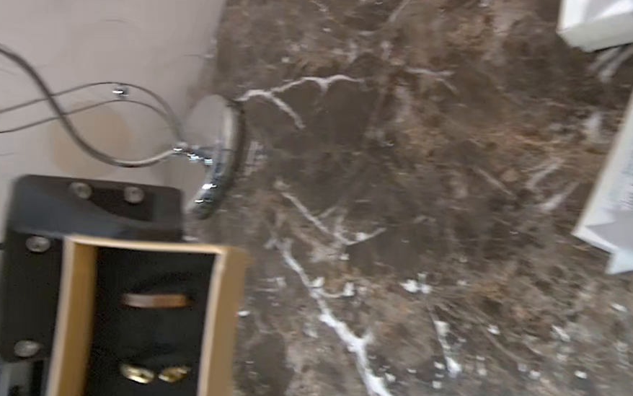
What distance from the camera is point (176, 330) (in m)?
0.157

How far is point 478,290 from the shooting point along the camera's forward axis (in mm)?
284

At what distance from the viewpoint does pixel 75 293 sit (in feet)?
0.510

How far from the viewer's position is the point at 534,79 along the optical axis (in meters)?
0.282

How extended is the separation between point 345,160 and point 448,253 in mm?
136

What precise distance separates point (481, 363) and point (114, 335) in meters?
0.201

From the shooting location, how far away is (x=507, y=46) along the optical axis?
30.3 cm

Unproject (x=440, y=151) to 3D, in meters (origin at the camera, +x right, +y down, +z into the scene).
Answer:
(0.088, -0.031, 0.330)

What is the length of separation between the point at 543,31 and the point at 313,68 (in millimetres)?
246

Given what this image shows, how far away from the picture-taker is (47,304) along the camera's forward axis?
22.1 cm

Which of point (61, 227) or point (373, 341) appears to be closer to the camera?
point (61, 227)

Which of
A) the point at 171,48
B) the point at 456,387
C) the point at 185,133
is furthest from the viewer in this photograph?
the point at 171,48

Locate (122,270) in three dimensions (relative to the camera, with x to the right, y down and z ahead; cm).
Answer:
(-5.9, 2.1, 16.0)

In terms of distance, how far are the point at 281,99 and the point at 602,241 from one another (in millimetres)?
379

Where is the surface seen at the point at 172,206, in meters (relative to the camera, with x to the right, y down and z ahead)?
(-0.062, 0.003, 0.224)

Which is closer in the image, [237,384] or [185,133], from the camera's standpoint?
[237,384]

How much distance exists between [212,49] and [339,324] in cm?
46.9

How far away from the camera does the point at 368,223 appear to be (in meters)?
0.374

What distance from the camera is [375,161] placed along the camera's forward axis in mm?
381

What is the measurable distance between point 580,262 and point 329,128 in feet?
0.824

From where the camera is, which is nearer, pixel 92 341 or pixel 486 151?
pixel 92 341

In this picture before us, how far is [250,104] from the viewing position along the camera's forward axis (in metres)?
0.576

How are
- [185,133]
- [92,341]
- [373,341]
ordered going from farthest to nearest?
[185,133] → [373,341] → [92,341]
